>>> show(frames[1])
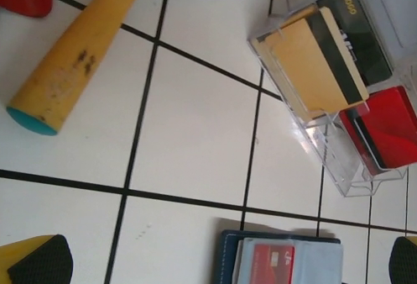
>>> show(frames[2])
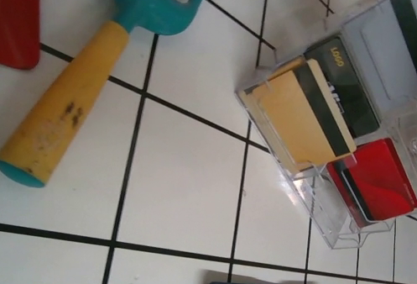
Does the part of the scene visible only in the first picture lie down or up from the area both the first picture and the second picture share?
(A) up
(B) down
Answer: B
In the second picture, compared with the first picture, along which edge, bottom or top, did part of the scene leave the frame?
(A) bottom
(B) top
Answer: A
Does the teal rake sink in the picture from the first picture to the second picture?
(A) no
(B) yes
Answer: B
